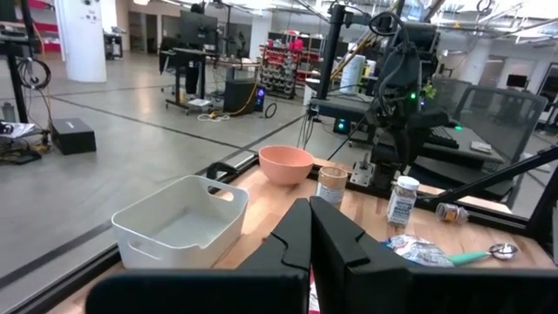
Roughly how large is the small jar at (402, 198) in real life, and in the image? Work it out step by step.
Real size ≈ 11.4 cm
Edge pixels: (393, 224), (411, 177)
Apparent size = √((411 − 393)² + (224 − 177)²) = 50 px
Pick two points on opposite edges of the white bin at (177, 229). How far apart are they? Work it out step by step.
Real size ≈ 19.5 cm
Edge pixels: (112, 221), (241, 221)
Apparent size = 241 − 112 = 129 px
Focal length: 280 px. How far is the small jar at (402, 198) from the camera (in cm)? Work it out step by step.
Depth = focal length × real size ÷ apparent size = 280 × 11.4 ÷ 50 = 63.8 cm
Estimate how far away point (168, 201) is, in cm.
50.3
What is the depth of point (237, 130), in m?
4.025
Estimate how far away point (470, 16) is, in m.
4.333
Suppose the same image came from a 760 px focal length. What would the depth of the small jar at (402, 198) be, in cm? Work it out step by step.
Depth = focal length × real size ÷ apparent size = 760 × 11.4 ÷ 50 = 173.3 cm
